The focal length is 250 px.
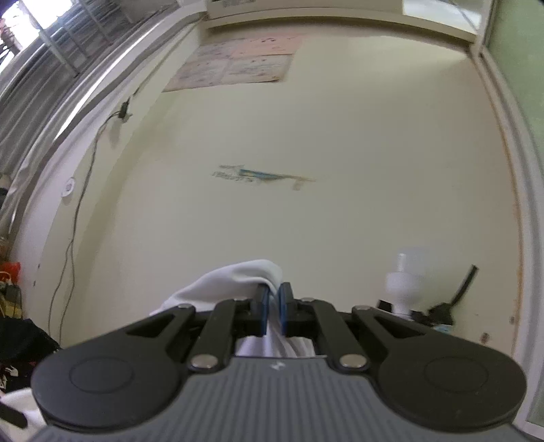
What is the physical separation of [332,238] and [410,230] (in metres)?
0.18

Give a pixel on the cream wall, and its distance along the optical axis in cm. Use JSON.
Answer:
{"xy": [306, 136], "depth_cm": 64.9}

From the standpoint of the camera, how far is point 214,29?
994 millimetres

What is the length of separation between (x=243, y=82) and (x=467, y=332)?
99.0cm

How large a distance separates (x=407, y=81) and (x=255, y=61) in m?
0.56

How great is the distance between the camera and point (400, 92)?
0.65 metres

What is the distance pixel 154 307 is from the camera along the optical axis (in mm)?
554

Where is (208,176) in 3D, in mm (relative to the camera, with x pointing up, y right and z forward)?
(142, -200, 666)

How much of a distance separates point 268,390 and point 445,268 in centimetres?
55.3

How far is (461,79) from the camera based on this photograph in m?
0.64

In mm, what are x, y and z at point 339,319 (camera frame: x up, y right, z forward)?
(-31, 20, 80)

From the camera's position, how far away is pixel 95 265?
25.16 inches

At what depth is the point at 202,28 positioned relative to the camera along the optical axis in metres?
0.95

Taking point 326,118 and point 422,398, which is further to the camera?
point 326,118

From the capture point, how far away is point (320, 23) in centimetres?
87.5

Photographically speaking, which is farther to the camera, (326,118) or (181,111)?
(181,111)

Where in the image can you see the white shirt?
(231, 279)

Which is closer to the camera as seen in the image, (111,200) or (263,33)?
(111,200)

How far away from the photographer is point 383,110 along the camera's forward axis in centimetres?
63.6
